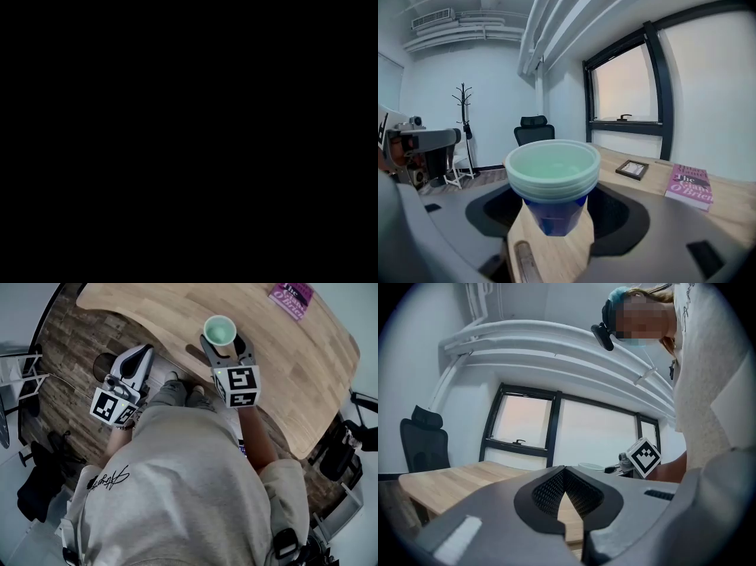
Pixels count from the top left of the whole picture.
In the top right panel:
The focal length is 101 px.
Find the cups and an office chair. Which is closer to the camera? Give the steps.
Cups: pixel (551, 186), depth ~ 4.9 cm
Office chair: pixel (534, 130), depth ~ 120.9 cm
Depths: 4.9 < 120.9
Answer: cups
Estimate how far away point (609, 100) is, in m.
1.013
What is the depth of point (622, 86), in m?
0.838
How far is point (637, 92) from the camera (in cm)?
71.0
